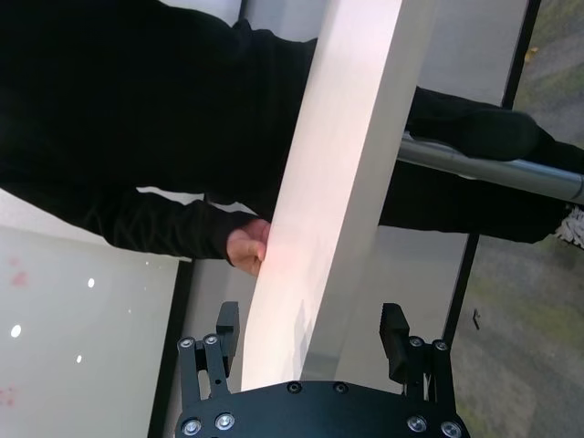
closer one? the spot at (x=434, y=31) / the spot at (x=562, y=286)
spot at (x=562, y=286)

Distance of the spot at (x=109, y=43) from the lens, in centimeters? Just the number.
53.7

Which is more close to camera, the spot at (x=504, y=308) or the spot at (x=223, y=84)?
spot at (x=223, y=84)

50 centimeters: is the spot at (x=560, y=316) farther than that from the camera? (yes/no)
yes

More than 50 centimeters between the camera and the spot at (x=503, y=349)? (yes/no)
yes

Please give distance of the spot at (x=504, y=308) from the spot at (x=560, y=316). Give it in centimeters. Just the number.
21.0

